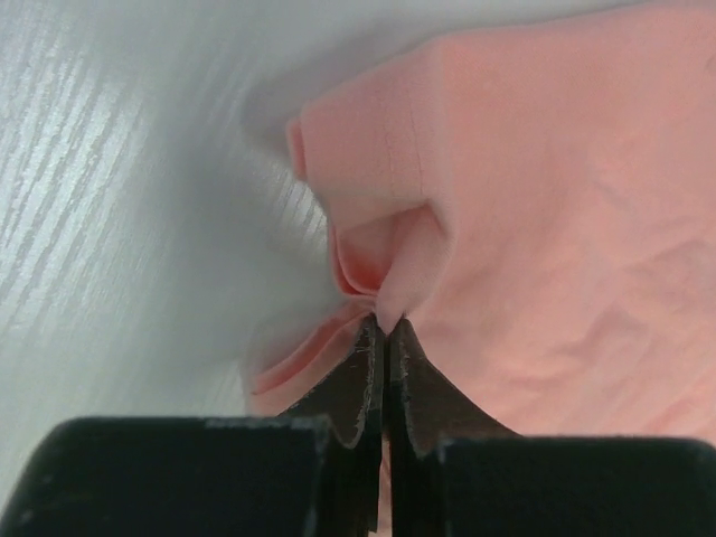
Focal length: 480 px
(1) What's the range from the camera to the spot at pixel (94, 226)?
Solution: 12.0 cm.
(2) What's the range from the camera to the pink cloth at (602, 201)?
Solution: 17.0 cm.
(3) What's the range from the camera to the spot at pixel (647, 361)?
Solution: 20.3 cm.
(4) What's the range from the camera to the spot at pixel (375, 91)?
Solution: 12.9 cm.
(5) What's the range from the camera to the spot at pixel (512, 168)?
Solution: 15.4 cm.
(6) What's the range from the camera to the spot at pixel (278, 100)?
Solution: 12.4 cm.
